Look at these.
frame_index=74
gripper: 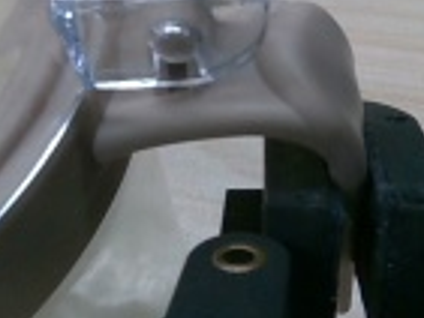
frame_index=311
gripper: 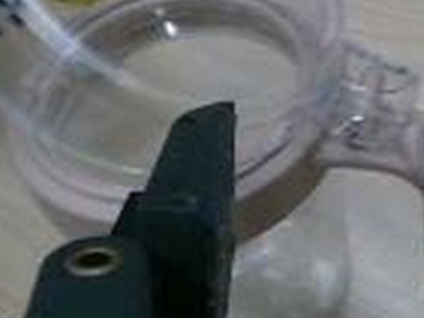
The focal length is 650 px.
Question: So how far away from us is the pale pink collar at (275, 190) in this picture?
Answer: I'd say 5.3 inches.

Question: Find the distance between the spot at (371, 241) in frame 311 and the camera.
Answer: Around 8.8 inches.

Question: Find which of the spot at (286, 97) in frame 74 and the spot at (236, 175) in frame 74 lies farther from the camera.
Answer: The spot at (236, 175) in frame 74, it's more distant.

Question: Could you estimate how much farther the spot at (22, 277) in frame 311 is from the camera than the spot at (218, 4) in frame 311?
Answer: The spot at (22, 277) in frame 311 is 2.9 inches farther back.

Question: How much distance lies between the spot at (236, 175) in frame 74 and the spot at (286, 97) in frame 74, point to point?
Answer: Straight line: 3.1 inches.

